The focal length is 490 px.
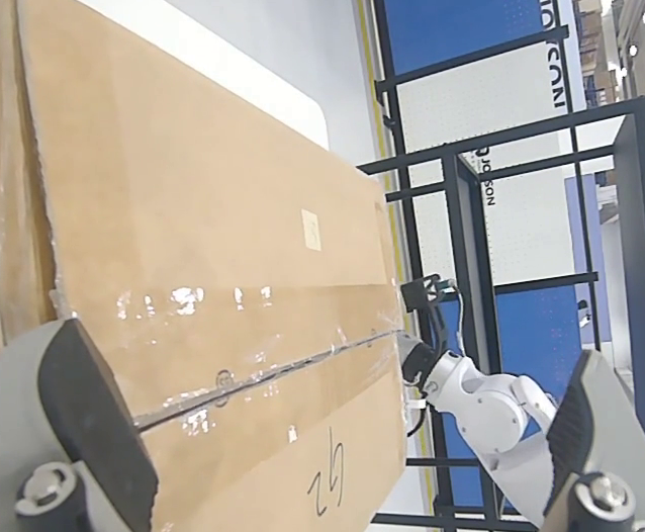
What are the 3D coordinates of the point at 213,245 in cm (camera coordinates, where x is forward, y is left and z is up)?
(17.6, 3.8, 0.7)

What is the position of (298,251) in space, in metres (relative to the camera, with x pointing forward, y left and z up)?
(0.239, 0.011, 0.007)

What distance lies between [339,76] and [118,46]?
2.669 meters

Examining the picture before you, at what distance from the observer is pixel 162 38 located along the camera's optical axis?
428 mm

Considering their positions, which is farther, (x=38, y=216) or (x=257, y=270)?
(x=257, y=270)

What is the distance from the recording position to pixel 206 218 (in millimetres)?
175

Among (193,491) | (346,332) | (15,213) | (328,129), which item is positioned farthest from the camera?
(328,129)

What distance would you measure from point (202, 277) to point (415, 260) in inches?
122.41

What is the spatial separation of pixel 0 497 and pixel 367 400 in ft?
0.824

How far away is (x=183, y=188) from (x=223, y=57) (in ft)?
1.288

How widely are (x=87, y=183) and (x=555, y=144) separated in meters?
2.989

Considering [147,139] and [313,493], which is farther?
[313,493]

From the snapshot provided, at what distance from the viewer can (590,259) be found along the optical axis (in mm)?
2745

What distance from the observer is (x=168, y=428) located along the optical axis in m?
0.141

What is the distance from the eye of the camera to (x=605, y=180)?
290.4cm

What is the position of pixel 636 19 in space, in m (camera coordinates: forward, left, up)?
(4.683, -2.985, 2.353)

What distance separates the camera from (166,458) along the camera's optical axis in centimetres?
13.9

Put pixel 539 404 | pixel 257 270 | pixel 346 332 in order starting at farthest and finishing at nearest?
1. pixel 539 404
2. pixel 346 332
3. pixel 257 270

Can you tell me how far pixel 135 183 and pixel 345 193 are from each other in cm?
18.7

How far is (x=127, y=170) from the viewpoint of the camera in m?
0.144

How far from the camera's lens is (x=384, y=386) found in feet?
1.137

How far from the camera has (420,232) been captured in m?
3.163
